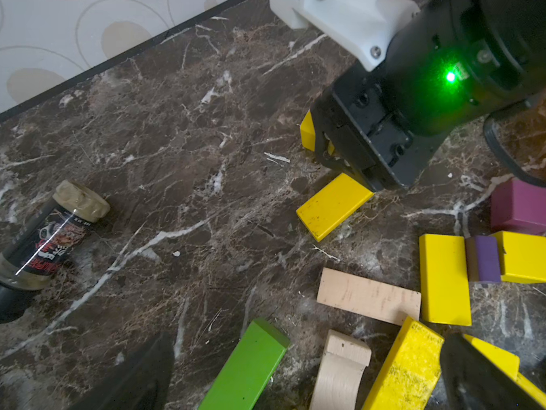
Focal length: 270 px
Prompt: What depth would a depth sensor at the camera report for pixel (86, 75) (m)?
Response: Approximately 0.334 meters

Prompt: Estimate the camera's range to pixel (282, 362). Answer in m.
Response: Approximately 0.212 meters

Prompt: Give the 3D distance separating pixel (381, 238) and pixel (341, 223). Answer in m.
Response: Approximately 0.035 meters

Prompt: Could you tell me how far apart pixel (437, 221) and pixel (416, 187) really are (m)?
Response: Approximately 0.032 meters

Prompt: Quick one: depth of pixel (437, 221) (m)?
Response: Approximately 0.215 meters

